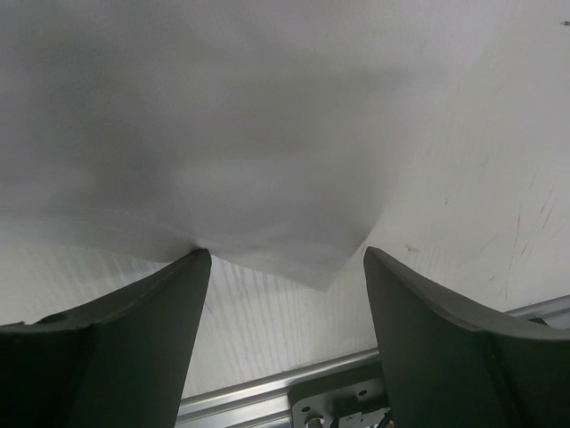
What is the remaining forward travel for the fingers to reach the white cloth located at <250, 131>? [centimetres] Answer in a sentence. -> The approach depth from the fingertips to the white cloth located at <250, 131> is about 2.3cm.
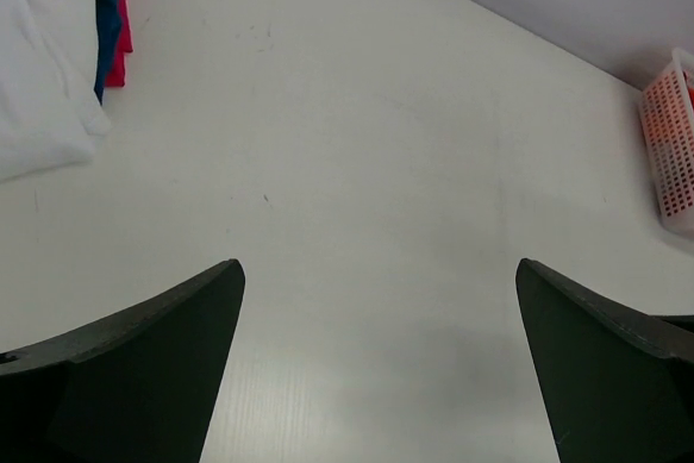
What is the remaining forward travel for the fingers to reach the cloth located at <54, 120>? [centimetres] Answer in a sentence. -> The approach depth from the fingertips to the cloth located at <54, 120> is about 22.3cm.
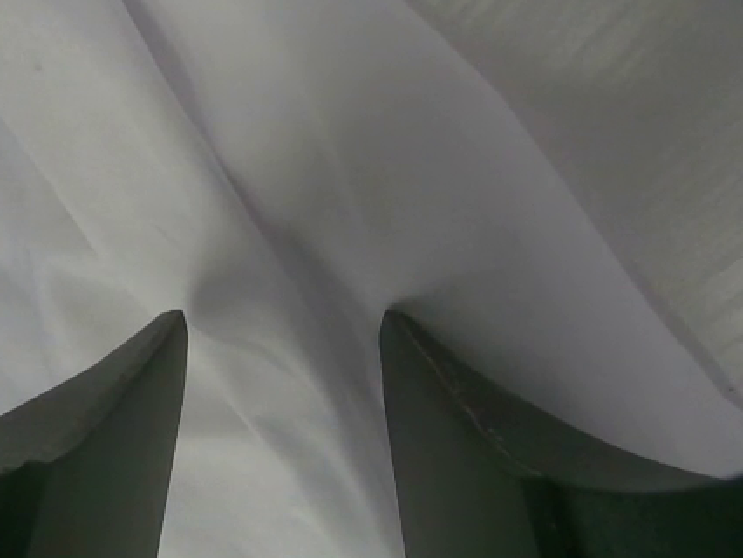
What is the remaining forward travel for the fingers to reach the white cloth located at <171, 107>? [centimetres] Answer in a sentence. -> The approach depth from the fingertips to the white cloth located at <171, 107> is about 5.2cm.
